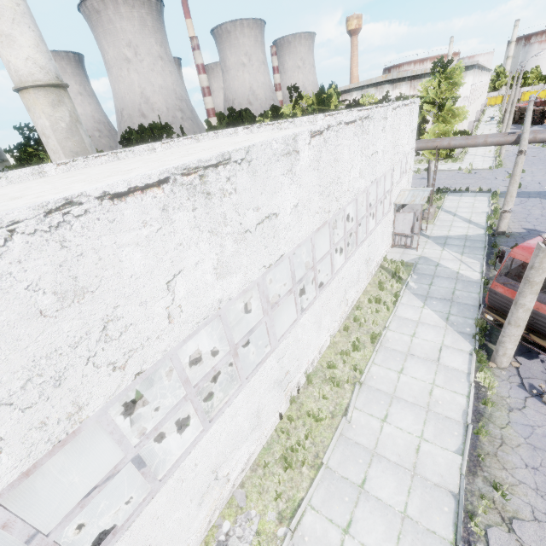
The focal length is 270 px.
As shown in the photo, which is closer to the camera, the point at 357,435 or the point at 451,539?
the point at 451,539

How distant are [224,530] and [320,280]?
11190mm

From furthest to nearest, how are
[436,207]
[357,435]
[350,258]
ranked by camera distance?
[436,207], [350,258], [357,435]

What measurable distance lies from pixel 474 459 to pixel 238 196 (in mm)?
8859

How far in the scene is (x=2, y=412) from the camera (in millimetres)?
3051

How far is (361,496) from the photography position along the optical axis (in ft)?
22.2

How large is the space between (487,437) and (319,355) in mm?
5305

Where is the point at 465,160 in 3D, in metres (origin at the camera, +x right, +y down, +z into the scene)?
(23.85, -13.91, 33.84)

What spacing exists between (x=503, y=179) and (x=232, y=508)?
3262 centimetres

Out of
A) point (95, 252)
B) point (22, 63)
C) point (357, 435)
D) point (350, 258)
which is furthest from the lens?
point (22, 63)

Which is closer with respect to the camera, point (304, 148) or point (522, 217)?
point (304, 148)

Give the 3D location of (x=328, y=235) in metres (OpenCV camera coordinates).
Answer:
(1.97, -1.34, 9.62)

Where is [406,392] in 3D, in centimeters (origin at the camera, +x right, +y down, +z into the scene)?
(439, 391, 897)

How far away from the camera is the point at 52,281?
321cm

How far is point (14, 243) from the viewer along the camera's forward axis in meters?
2.88

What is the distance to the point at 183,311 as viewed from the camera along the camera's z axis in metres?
4.86

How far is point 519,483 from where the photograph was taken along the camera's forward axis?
6.55m

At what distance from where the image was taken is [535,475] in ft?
21.7

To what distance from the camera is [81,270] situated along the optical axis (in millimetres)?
3436

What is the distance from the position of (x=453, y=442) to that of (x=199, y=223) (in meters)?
8.78

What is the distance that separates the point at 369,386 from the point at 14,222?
990cm

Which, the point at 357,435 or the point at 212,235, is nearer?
the point at 212,235

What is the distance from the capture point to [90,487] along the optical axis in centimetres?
417
